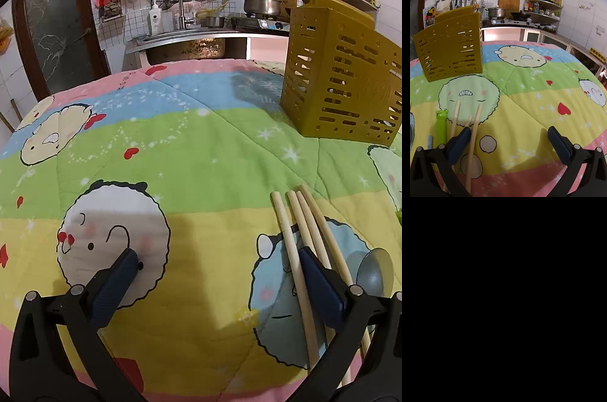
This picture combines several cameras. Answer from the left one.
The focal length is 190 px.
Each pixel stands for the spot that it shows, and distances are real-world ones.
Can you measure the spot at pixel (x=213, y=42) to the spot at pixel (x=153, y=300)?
1106 mm
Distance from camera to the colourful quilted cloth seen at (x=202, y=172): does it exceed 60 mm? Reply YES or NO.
YES
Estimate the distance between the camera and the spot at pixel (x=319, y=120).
145 mm
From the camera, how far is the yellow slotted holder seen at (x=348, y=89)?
112 mm
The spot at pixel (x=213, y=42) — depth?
749 mm
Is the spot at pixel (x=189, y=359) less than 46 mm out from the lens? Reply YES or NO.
NO
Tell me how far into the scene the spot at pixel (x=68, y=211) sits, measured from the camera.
132 mm
